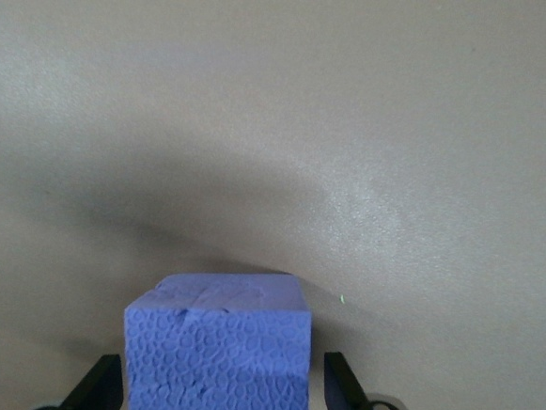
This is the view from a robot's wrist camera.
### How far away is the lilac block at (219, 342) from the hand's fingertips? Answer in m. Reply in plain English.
The distance separating the lilac block at (219, 342) from the fingertips is 0.058 m.

